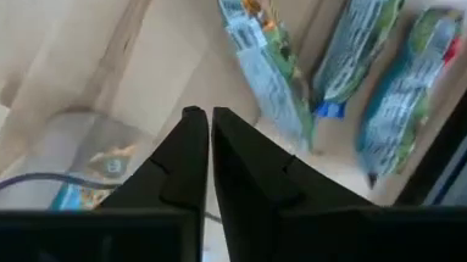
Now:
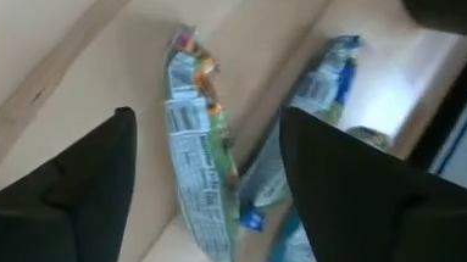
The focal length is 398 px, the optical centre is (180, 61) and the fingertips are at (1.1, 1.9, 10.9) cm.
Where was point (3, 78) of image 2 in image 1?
[97, 37]
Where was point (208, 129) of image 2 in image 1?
[265, 43]
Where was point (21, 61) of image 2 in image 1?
[106, 21]
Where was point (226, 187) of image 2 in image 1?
[293, 87]
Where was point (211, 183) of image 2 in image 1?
[280, 86]
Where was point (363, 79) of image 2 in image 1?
out of view
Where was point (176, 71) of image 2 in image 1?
[226, 1]
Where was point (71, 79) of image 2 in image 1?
[148, 26]
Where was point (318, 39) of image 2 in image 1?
out of view
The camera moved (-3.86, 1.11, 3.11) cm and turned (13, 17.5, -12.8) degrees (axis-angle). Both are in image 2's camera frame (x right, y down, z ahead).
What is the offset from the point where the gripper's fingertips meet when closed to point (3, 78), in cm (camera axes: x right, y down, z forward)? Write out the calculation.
Match in image 1: (97, 37)
Lens distortion: small
Corrected for the turn = (97, 37) rotated by (-13, -17.5, 12.8) degrees = (-46, 95)
Disparity in x = -46 - 3 = -49 px
Pixels from centre = -46 - 180 = -226 px
Depth = (focal length · move right - pixels from centre · move ahead) / disparity = (398 · (-3.86) - (-226) · 3.11) / (-49) = (-1536.28 - (-702.86)) / (-49) = -833.42 / (-49) = 17.0 cm
Right of the camera = (x - centre x) · depth / focal length = (3 - 180) · 17.0 / 398 = -7.6 cm
Down from the camera = (y - centre y) · depth / focal length = (78 - 61) · 17.0 / 398 = 0.7 cm
Offset = (right, down, depth) - fingertips = (-7.6, 0.7, 17.0) - (1.1, 1.9, 10.9) = (-8.7, -1.2, 6.1) cm
Between the fingers? no
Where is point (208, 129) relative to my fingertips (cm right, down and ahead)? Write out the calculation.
Match in image 1: (265, 43)
Lens distortion: small
Corrected for the turn = (265, 43) rotated by (-13, -17.5, 12.8) degrees = (135, 139)
Disparity in x = 135 - 208 = -73 px
Pixels from centre = 135 - 180 = -45 px
Depth = (focal length · move right - pixels from centre · move ahead) / disparity = (398 · (-3.86) - (-45) · 3.11) / (-73) = (-1536.28 - (-139.95)) / (-73) = -1396.33 / (-73) = 19.1 cm
Right of the camera = (x - centre x) · depth / focal length = (208 - 180) · 19.1 / 398 = 1.3 cm
Down from the camera = (y - centre y) · depth / focal length = (129 - 61) · 19.1 / 398 = 3.3 cm
Offset = (right, down, depth) - fingertips = (1.3, 3.3, 19.1) - (1.1, 1.9, 10.9) = (0.2, 1.4, 8.2) cm
Between the fingers? no
